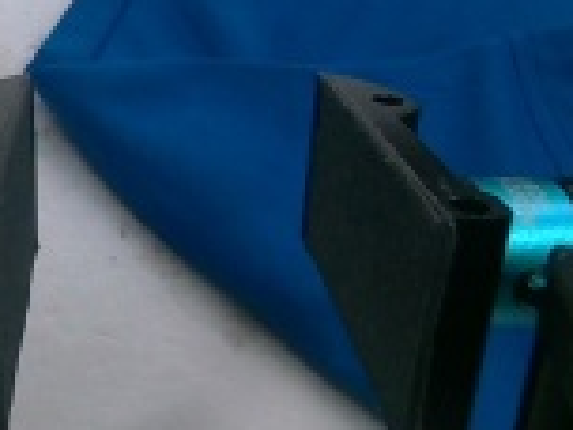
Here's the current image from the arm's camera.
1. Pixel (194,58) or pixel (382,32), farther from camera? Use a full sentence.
Between pixel (194,58) and pixel (382,32), the object deeper in the scene is pixel (382,32).
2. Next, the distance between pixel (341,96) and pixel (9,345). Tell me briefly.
Straight-line distance, pixel (341,96) to pixel (9,345): 4.9 cm.
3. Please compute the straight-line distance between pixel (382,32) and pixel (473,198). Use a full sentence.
The 3D distance between pixel (382,32) and pixel (473,198) comes to 12.2 cm.
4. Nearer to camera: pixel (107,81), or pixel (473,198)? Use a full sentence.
From the camera's viewpoint, the closer of pixel (107,81) and pixel (473,198) is pixel (473,198).
